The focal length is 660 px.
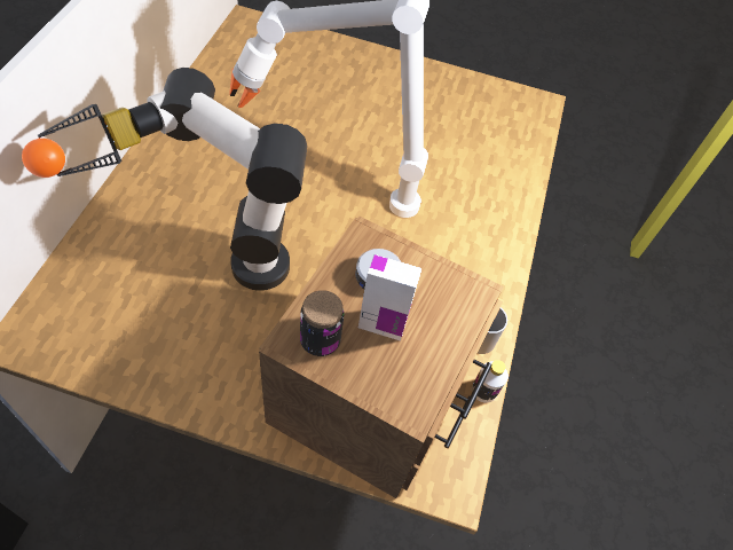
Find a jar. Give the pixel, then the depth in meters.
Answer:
(321,323), 1.036 meters

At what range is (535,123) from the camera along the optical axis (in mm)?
1997

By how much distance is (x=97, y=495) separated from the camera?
2023 mm

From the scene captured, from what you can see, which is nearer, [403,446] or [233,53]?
[403,446]

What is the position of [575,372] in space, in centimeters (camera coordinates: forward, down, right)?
(242.0, 36.1, 77.0)

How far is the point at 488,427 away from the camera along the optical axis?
143.4 centimetres

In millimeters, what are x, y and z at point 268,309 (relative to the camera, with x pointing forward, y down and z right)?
(1547, 82, -231)

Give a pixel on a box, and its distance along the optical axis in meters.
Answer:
[388, 297], 1.057 meters

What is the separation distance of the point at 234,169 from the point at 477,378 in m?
0.86

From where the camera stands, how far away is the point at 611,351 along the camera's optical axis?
8.157 feet

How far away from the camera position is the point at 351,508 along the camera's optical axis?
2074 millimetres

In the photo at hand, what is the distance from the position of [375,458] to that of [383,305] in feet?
1.07

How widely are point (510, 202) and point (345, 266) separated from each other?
74.2 cm

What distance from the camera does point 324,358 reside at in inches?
44.31

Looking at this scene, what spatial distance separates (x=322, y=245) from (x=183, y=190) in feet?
1.31

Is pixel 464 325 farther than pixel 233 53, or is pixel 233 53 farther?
pixel 233 53

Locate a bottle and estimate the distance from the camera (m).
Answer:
(491, 382), 1.393 m

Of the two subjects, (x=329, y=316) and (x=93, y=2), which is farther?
(x=93, y=2)

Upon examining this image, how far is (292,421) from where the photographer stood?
1298 millimetres

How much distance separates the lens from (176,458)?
2108 millimetres
